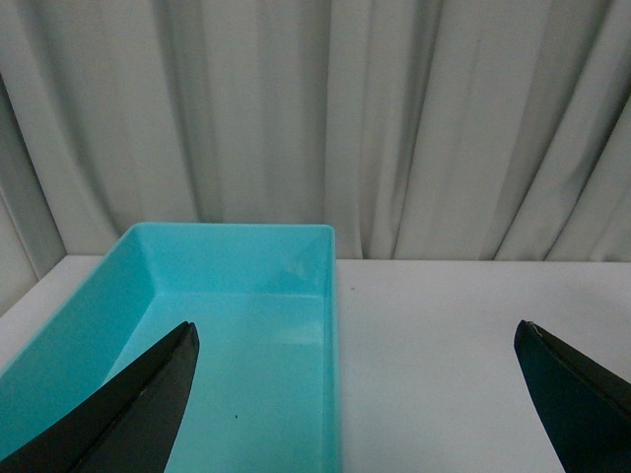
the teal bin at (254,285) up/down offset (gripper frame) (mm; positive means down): 226
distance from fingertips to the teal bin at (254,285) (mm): 405
